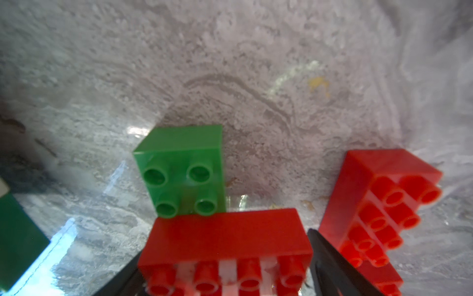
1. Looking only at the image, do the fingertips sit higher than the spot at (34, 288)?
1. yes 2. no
1. yes
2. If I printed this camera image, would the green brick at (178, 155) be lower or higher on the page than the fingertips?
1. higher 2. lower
1. higher
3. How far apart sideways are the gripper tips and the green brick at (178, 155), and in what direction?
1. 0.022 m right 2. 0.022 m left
2. 0.022 m left
